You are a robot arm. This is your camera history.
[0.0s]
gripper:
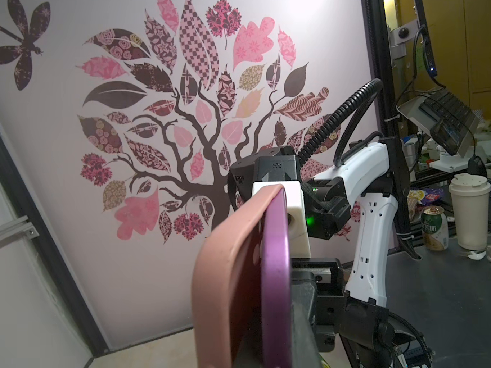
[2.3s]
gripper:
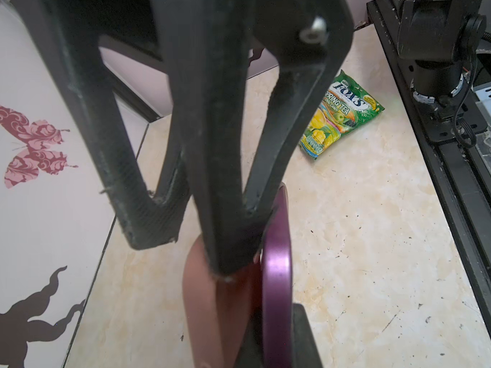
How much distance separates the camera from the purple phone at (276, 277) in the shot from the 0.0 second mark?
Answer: In camera coordinates, the purple phone at (276, 277) in the shot from the 0.0 second mark has a depth of 6.1 cm.
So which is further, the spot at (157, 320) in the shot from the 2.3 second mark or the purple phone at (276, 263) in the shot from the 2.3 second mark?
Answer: Between the purple phone at (276, 263) in the shot from the 2.3 second mark and the spot at (157, 320) in the shot from the 2.3 second mark, the one that lies farther from the camera is the spot at (157, 320) in the shot from the 2.3 second mark.
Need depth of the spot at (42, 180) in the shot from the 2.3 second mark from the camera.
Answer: The spot at (42, 180) in the shot from the 2.3 second mark sits 61.7 cm from the camera.
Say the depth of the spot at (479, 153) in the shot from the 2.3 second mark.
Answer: Looking through the camera, the spot at (479, 153) in the shot from the 2.3 second mark is about 28.8 cm away.
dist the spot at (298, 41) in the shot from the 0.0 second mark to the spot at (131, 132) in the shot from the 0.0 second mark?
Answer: In the real scene, the spot at (298, 41) in the shot from the 0.0 second mark and the spot at (131, 132) in the shot from the 0.0 second mark are separated by 50.3 cm, point to point.
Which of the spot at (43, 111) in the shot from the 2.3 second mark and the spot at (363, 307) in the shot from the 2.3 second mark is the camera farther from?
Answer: Depth comparison of the spot at (43, 111) in the shot from the 2.3 second mark and the spot at (363, 307) in the shot from the 2.3 second mark: the farther is the spot at (43, 111) in the shot from the 2.3 second mark.
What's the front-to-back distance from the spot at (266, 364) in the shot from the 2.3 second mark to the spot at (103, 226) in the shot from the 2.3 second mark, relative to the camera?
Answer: The difference in camera distance, the spot at (103, 226) in the shot from the 2.3 second mark minus the spot at (266, 364) in the shot from the 2.3 second mark, is 63.6 cm.
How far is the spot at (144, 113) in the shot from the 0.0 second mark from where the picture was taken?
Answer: The spot at (144, 113) in the shot from the 0.0 second mark lies at roughly 68.5 cm from the camera.
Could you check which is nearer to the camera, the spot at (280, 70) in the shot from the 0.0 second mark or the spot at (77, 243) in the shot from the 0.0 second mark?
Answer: Of the spot at (280, 70) in the shot from the 0.0 second mark and the spot at (77, 243) in the shot from the 0.0 second mark, the lower depth value goes to the spot at (280, 70) in the shot from the 0.0 second mark.
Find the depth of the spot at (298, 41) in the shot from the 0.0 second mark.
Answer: The spot at (298, 41) in the shot from the 0.0 second mark lies at roughly 62.0 cm from the camera.
